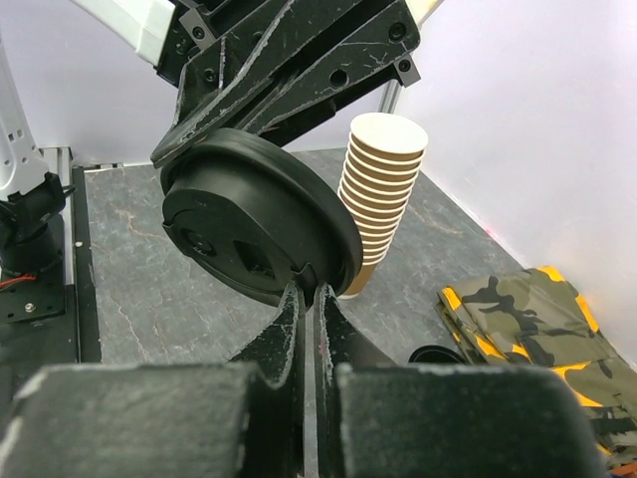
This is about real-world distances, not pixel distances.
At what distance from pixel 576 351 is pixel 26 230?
73.3 cm

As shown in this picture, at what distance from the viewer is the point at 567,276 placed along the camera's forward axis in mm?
671

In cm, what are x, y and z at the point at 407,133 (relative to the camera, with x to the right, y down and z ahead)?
(10.2, -11.9, 43.7)

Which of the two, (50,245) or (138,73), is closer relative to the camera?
(50,245)

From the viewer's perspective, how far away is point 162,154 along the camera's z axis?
137 mm

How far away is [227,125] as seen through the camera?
5.86 inches

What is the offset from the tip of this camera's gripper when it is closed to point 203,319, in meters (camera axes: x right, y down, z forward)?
(-0.151, 0.086, 0.375)

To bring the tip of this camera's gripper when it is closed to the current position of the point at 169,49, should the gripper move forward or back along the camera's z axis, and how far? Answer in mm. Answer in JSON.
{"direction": "forward", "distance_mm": 115}

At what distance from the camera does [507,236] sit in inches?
30.23

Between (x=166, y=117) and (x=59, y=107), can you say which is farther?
(x=166, y=117)

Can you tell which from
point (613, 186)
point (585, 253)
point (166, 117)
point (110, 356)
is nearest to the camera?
point (110, 356)

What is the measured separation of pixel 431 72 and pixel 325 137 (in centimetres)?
29.2

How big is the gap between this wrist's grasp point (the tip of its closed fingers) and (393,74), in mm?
115

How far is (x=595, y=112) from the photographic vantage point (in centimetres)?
59.3

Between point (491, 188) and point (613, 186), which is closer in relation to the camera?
point (613, 186)

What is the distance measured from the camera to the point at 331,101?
0.619 feet

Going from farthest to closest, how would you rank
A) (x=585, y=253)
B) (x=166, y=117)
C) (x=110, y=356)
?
(x=166, y=117) → (x=585, y=253) → (x=110, y=356)

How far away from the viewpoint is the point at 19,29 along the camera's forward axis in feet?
1.991

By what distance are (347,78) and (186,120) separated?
0.071 m

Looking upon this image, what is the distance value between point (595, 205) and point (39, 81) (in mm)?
950

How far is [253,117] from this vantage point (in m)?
0.157

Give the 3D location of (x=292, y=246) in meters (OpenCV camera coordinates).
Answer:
(-0.008, 0.002, 0.131)

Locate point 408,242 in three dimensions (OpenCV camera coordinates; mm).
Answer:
(170, 5, 722)

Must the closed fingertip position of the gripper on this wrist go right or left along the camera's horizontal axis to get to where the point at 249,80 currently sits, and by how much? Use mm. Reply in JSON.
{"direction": "left", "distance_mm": 24}

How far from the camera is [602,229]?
24.03 inches

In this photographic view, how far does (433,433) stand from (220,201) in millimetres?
114

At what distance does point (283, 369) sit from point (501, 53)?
82.0 centimetres
